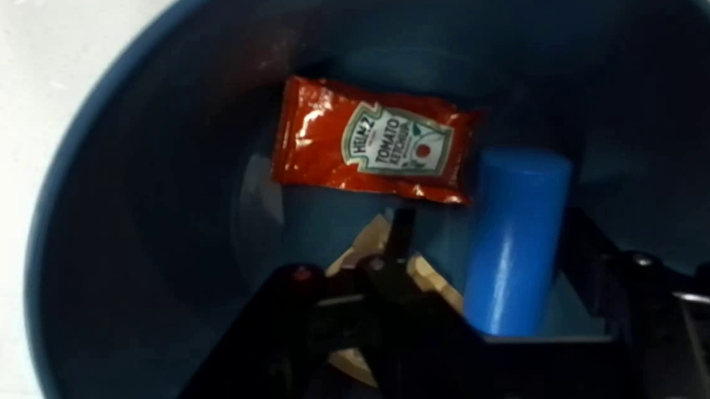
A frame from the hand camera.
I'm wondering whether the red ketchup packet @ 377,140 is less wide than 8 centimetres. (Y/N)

Y

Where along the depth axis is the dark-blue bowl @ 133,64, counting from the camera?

~7.5 centimetres

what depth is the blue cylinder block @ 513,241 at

~14.9 centimetres

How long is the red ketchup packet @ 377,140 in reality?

~6.0 centimetres

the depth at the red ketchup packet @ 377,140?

~14.3 centimetres

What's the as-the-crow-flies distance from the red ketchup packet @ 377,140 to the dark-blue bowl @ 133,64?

~7.7 centimetres

